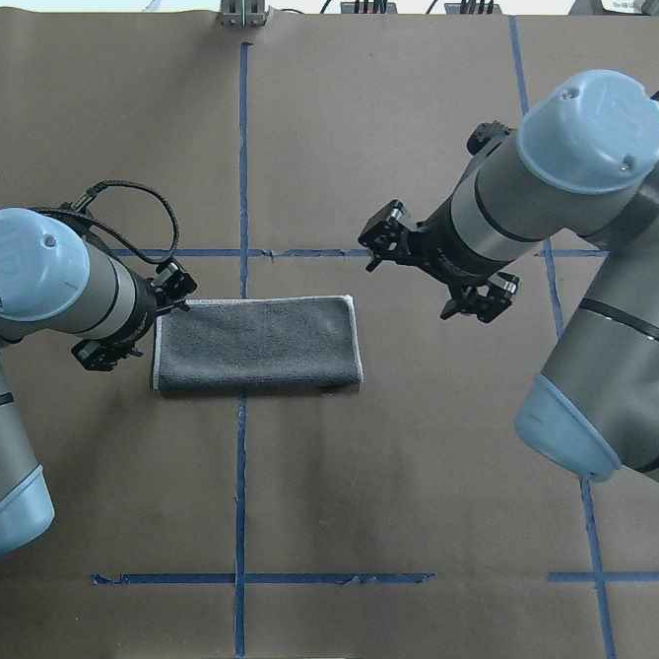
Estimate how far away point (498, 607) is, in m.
0.747
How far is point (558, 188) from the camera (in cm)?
44.1
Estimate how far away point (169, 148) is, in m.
0.951
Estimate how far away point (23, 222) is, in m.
0.467
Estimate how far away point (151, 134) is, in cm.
96.4
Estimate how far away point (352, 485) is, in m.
0.793
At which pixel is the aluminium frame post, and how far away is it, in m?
(242, 3), 0.992 m
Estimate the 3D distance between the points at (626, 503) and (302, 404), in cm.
38.8
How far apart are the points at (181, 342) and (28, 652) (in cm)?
37.9
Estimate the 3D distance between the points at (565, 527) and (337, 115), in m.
0.612
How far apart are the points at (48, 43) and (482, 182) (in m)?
0.765
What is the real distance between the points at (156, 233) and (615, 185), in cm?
59.9
